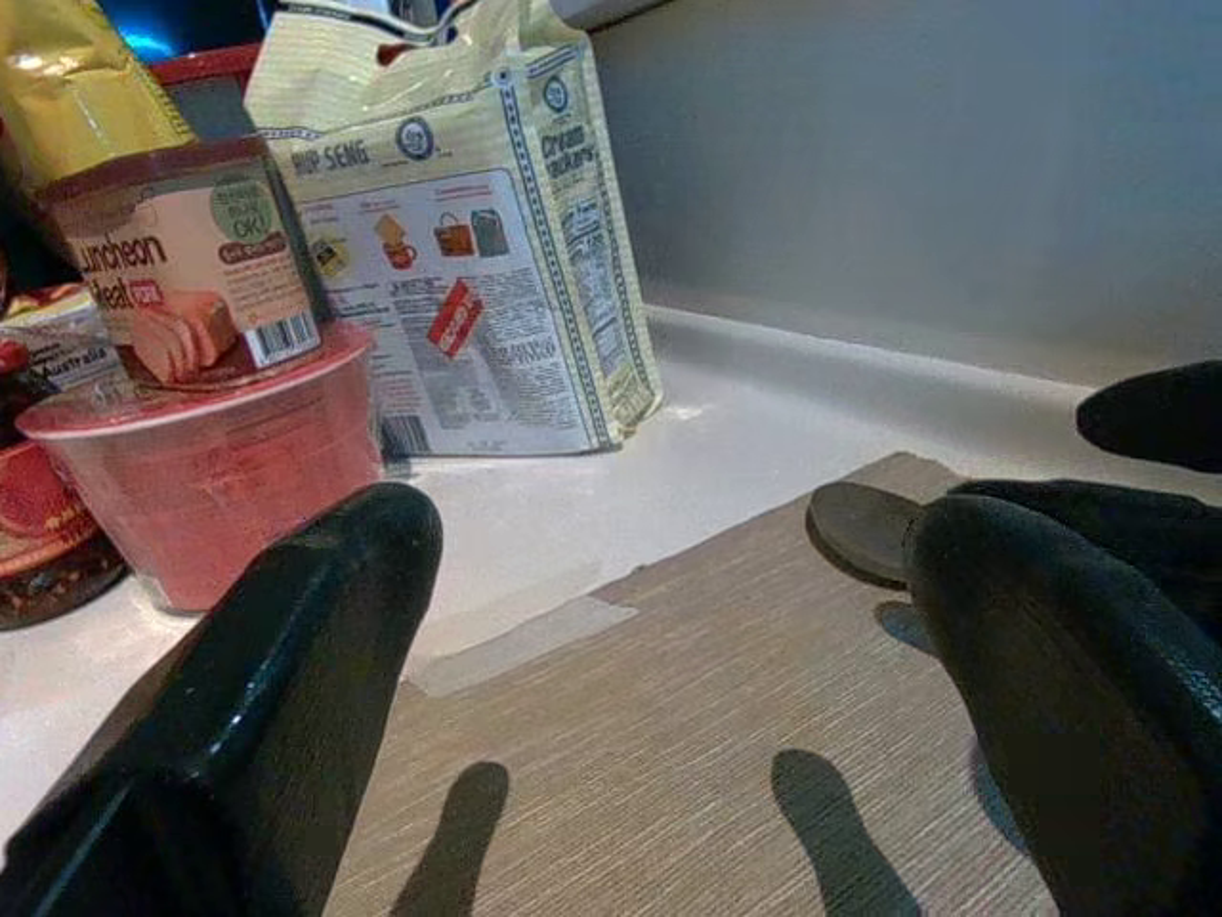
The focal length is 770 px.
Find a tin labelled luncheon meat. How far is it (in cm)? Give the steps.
Location: (180, 239)
Edge pixels: (145, 152), (238, 385)
Apparent span = sqrt((238 - 145)^2 + (385 - 152)^2) = 251 px
Real span ≈ 7.9 cm
Distance = focal length * real span / apparent span = 770 * 7.9 / 251 = 24.2 cm
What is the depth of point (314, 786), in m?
0.068
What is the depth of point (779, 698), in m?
0.205
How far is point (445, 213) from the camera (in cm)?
32.9
